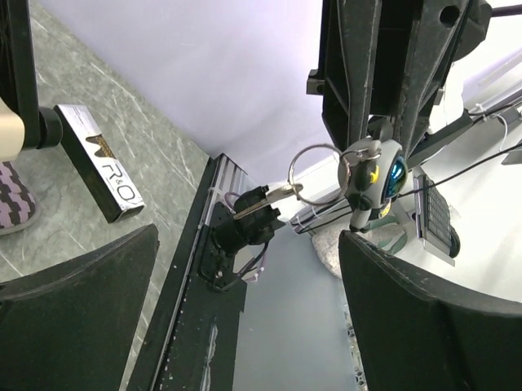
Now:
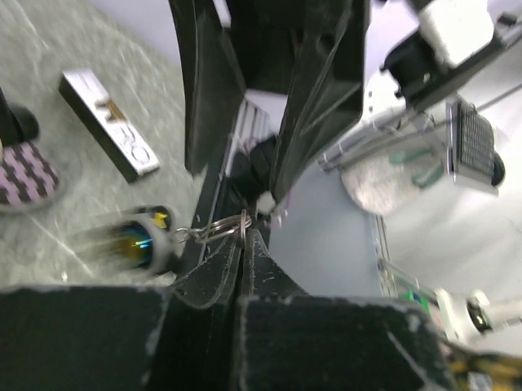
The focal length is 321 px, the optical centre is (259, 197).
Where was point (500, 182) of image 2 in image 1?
[456, 254]
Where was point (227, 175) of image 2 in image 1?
[207, 226]
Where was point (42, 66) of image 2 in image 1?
hidden
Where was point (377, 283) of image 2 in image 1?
[347, 352]
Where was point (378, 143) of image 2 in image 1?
[349, 209]
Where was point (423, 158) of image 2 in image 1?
[390, 226]
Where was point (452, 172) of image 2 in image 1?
[421, 237]
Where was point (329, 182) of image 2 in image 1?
[301, 243]
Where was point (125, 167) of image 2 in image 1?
[107, 204]
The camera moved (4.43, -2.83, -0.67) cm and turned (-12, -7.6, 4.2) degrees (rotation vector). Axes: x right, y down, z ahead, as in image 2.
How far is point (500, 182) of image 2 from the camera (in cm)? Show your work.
Same point in image 1: (456, 254)
Lens distortion: small
Corrected for the turn = (456, 254) rotated by (12, 7.6, -4.2) degrees = (519, 171)
Disparity in x = 519 - 500 = 19 px
Pixels from centre = 519 - 259 = 260 px
Depth = (focal length * move right - pixels from centre * move ahead) / disparity = (321 * 4.43 - 260 * (-0.67)) / 19 = (1422.03 - (-174.2)) / 19 = 1596.23 / 19 = 84.0 cm
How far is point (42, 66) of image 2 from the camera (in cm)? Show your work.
Same point in image 1: hidden, so can't triangulate
Estimated depth: about 49.0 cm
